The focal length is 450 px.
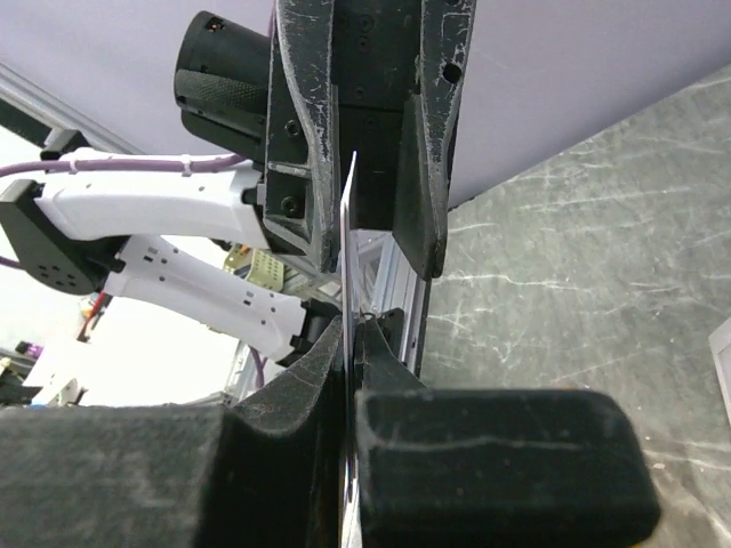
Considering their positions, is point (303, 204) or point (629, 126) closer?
point (303, 204)

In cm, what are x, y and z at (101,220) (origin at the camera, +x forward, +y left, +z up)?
(35.2, 21.6, 3.9)

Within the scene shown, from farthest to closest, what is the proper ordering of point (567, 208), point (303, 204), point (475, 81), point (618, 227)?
point (475, 81) > point (567, 208) > point (618, 227) > point (303, 204)

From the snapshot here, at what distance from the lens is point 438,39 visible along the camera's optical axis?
0.534 ft

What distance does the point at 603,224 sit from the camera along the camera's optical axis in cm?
45.2

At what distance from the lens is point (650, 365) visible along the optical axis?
35.2 centimetres

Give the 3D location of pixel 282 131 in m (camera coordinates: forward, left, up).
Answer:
(0.179, 0.037, 0.056)

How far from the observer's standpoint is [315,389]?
0.283 ft

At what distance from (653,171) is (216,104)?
0.410 metres

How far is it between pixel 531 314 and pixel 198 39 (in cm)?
38.3

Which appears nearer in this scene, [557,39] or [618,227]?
[618,227]

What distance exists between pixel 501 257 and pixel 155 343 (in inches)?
50.90

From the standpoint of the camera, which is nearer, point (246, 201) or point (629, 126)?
point (246, 201)

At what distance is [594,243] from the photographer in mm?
449

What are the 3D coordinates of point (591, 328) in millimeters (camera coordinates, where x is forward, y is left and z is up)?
(407, -197, -52)

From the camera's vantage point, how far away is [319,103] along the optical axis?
14.4cm

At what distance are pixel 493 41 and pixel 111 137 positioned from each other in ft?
1.945

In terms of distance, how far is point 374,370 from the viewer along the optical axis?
9.9 cm

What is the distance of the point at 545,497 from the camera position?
0.102 ft

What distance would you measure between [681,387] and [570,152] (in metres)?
0.313

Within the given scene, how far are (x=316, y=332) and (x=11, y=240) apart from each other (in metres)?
0.287

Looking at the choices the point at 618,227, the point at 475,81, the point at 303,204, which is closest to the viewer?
the point at 303,204

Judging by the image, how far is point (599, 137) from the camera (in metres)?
0.518
